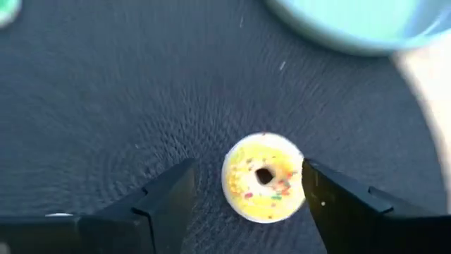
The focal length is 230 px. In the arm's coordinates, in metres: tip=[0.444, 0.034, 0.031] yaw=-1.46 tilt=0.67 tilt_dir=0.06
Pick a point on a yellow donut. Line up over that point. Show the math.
Yellow donut: pixel (263, 176)
Going straight down, the gripper lands at: (247, 169)
Error right in the image ≈ 0.010 m
Error up in the image ≈ -0.003 m
Image right, in the arm's axes = (cos(yaw), sin(yaw)) = (cos(-1.46), sin(-1.46)) = (0.111, -0.994)
Image up, in the arm's axes = (-sin(yaw), cos(yaw)) = (0.994, 0.111)
Move = error right * image right + error up * image up = 0.010 * (0.111, -0.994) + (-0.003) * (0.994, 0.111) = (-0.002, -0.010) m
New position = tip + move = (0.444, 0.034) + (-0.002, -0.010) = (0.442, 0.024) m
Length of the move = sqrt((-0.002)^2 + (-0.010)^2) = 0.010 m
Already lined up (within 0.02 m)? 0.010 < 0.02, so yes
